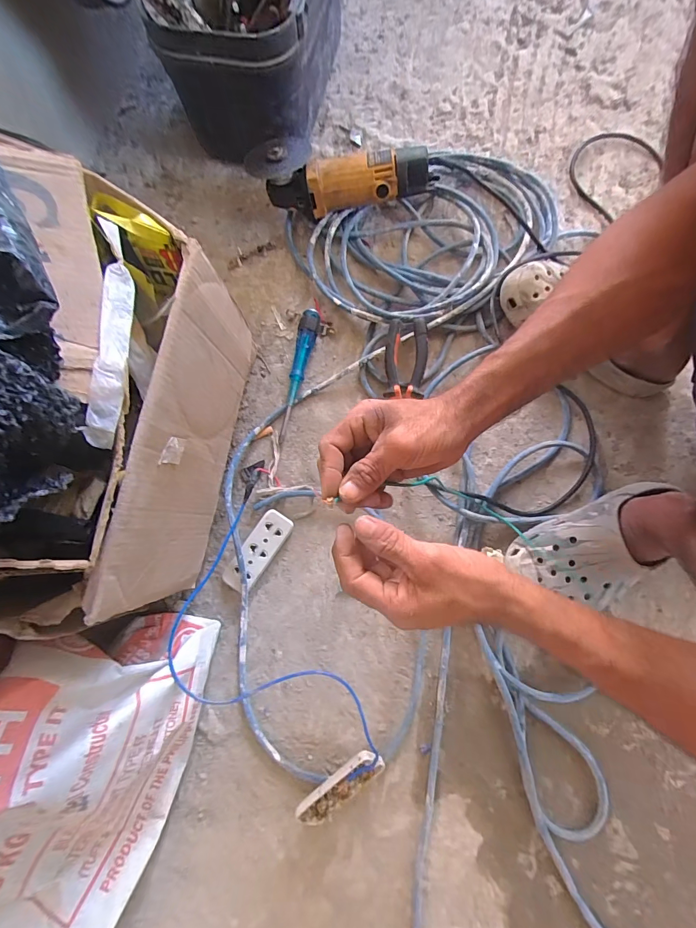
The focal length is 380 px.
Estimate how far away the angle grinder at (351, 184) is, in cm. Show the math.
Opposite edges: (248, 168), (433, 178)
True size across the view ~ 28.0 cm
Apparent size = sqrt((433 - 248)**2 + (178 - 168)**2) = 185 px
Distance = focal length * true size / apparent size = 380 * 28.0 / 185 = 57.5 cm
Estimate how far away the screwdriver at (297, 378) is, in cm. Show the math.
Opposite edges: (320, 316), (278, 447)
True size across the view ~ 19.7 cm
Apparent size = sqrt((320 - 278)**2 + (447 - 316)**2) = 138 px
Distance = focal length * true size / apparent size = 380 * 19.7 / 138 = 54.2 cm
